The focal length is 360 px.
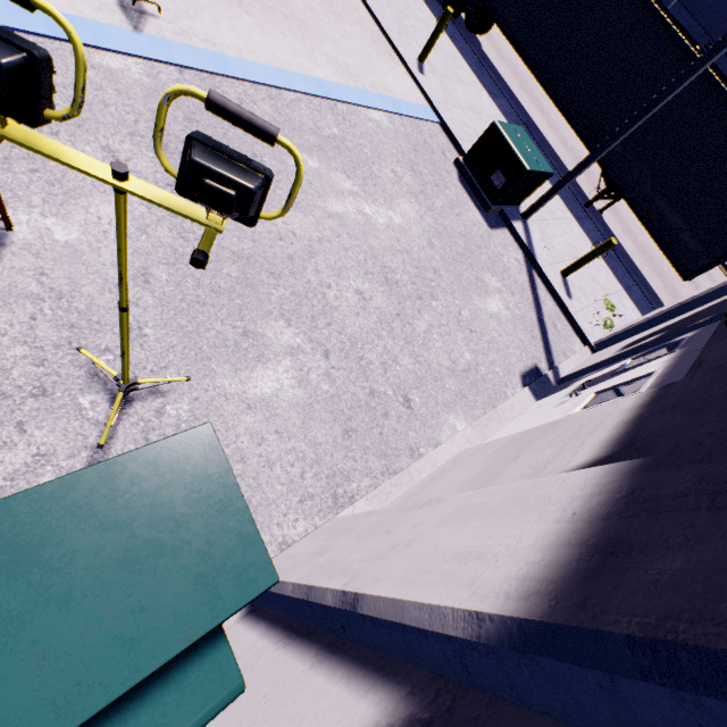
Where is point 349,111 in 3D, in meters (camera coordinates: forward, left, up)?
(7.09, 0.28, 4.91)

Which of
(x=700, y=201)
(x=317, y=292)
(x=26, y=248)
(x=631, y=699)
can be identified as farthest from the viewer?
(x=700, y=201)

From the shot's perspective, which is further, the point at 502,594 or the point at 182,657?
the point at 182,657

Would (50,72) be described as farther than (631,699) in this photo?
Yes

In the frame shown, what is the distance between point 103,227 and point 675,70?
43.9ft

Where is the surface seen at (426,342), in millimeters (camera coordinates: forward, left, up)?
(5434, -942, 314)

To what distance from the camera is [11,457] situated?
2660 millimetres

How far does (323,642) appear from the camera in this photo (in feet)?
5.84

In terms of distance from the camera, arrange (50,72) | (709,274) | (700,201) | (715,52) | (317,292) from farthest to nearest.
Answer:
(709,274), (700,201), (715,52), (317,292), (50,72)

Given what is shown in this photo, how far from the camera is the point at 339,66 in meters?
7.56

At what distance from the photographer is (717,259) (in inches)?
379

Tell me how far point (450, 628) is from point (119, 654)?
130cm

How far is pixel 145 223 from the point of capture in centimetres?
396

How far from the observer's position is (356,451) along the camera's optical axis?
409 centimetres

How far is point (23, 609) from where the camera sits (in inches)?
52.7

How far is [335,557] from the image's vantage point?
2.25 metres

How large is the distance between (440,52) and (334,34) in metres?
4.51

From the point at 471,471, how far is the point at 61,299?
4.07m

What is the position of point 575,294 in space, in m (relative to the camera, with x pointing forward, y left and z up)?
(8.48, -4.94, 1.60)

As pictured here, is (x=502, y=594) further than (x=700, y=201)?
No

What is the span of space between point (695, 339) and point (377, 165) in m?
5.63

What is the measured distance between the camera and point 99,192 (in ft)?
12.6

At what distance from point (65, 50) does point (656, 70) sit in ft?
42.5
